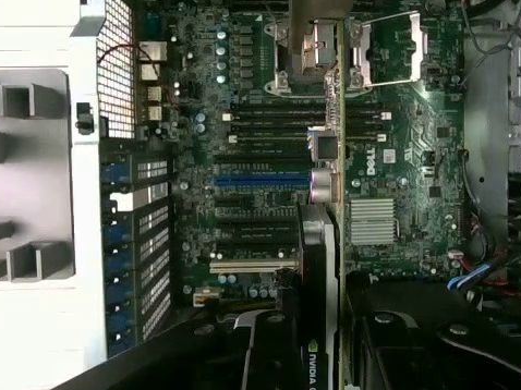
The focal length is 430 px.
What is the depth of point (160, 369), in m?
0.09
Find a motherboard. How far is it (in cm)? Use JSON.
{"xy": [251, 124], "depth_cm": 40.7}
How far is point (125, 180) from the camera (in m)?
0.30
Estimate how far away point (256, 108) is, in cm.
40.8
